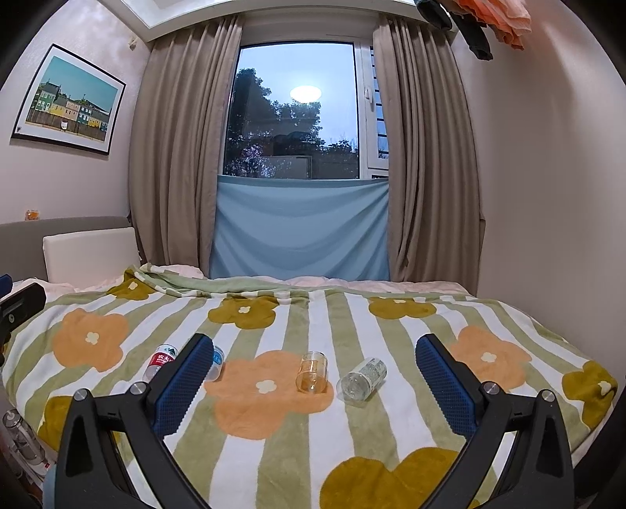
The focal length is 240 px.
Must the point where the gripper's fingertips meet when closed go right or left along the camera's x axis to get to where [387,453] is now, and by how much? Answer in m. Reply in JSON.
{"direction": "right", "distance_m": 0.108}

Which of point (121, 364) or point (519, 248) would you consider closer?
point (121, 364)

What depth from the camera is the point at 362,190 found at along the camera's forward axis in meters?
1.343

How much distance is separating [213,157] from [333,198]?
718mm

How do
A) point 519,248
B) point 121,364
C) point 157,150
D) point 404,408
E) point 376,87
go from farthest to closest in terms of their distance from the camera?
1. point 376,87
2. point 157,150
3. point 519,248
4. point 121,364
5. point 404,408

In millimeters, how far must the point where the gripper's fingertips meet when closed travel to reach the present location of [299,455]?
280

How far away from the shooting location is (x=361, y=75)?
1.196m

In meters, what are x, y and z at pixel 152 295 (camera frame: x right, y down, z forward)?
(-0.647, 0.116, 0.802)

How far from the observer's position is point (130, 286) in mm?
788

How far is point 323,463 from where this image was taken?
0.841ft

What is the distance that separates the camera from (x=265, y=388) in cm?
43.8

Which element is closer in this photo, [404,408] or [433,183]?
[404,408]

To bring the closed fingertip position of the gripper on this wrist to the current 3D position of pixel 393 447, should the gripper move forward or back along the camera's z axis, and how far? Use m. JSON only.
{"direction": "forward", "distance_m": 0.147}

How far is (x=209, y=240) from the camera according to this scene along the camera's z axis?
1245mm

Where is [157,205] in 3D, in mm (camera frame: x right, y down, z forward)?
(-892, -347, 1134)

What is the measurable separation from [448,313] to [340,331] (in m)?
0.354

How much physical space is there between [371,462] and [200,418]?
0.955 feet

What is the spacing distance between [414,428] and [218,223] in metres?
1.346

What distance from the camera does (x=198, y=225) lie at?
1.179m

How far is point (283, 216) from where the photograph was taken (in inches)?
52.91

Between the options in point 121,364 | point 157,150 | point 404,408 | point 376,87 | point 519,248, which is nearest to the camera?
point 404,408

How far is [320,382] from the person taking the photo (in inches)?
16.71

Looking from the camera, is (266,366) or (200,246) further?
(200,246)

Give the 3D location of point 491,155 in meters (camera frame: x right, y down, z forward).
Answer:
(0.970, -0.609, 0.946)

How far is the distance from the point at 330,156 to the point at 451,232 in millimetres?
847

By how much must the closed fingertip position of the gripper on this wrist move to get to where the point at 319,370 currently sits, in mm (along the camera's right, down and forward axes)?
(10, 161, 301)

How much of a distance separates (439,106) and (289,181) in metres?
1.050
